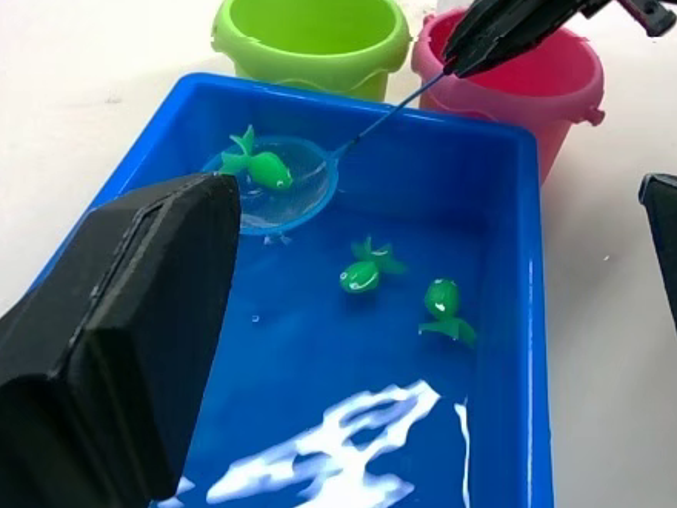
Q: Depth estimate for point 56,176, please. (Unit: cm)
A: About 37.8cm.
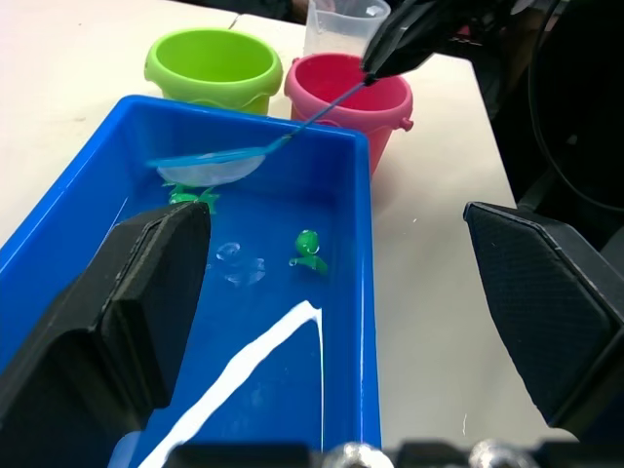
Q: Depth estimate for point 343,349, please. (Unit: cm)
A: About 21.0cm.
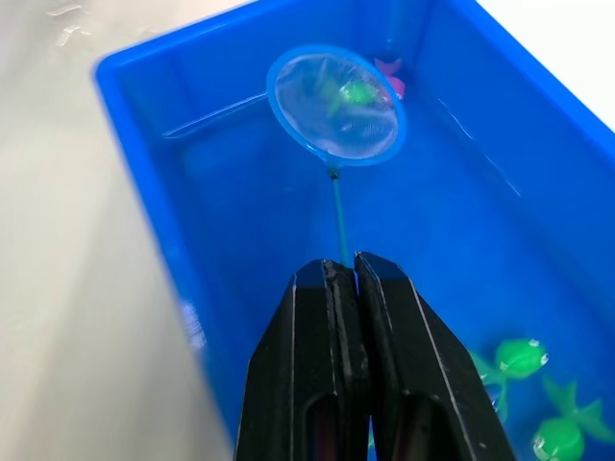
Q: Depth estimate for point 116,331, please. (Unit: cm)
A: About 19.4cm.
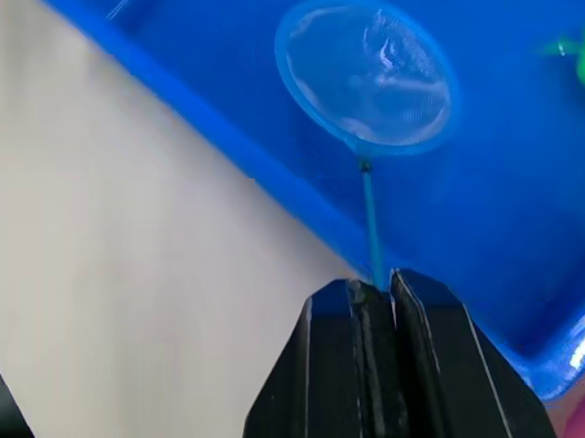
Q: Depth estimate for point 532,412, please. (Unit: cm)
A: About 5.8cm.
